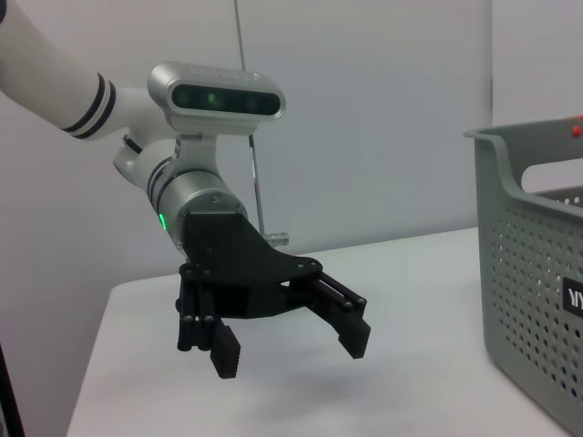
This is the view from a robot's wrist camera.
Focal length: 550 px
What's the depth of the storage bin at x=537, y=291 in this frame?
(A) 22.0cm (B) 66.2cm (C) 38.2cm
(C)
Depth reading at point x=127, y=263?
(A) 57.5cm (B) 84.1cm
(B)
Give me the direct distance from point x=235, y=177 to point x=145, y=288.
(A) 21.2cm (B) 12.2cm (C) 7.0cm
(A)
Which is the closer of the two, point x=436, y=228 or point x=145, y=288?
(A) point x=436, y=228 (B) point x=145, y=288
(B)
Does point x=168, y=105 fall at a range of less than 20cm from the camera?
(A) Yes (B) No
(B)
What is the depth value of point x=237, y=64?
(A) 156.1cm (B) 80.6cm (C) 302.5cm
(B)
